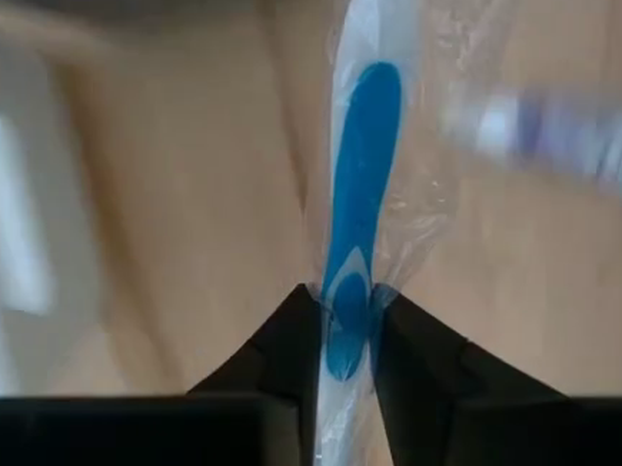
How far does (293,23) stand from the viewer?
17.3 centimetres

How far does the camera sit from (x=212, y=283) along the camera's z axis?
19.2 centimetres

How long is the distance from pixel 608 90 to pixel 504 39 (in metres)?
0.048

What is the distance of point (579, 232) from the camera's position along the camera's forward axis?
19.6 centimetres

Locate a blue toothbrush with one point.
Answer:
[359,169]

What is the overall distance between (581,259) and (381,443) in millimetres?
120

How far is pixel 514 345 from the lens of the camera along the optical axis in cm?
20.5

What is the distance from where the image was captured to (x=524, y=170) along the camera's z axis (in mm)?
189

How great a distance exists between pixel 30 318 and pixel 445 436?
0.178m

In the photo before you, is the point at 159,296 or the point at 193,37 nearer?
the point at 193,37

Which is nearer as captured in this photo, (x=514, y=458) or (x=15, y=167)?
(x=514, y=458)

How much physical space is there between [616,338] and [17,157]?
0.859 ft

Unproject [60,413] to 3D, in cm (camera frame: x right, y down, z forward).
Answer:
(-1.9, 1.4, 3.5)

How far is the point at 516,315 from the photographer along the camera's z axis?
0.202 meters

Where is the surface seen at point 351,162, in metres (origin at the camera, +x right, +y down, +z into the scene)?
(0.007, -0.013, 0.087)

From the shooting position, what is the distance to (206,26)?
171 millimetres

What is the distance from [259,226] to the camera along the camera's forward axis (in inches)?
7.40

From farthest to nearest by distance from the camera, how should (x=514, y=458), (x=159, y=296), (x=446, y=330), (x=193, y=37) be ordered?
(x=159, y=296)
(x=193, y=37)
(x=446, y=330)
(x=514, y=458)

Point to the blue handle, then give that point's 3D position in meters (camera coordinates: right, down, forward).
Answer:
[345,310], at (0.007, 0.016, 0.095)
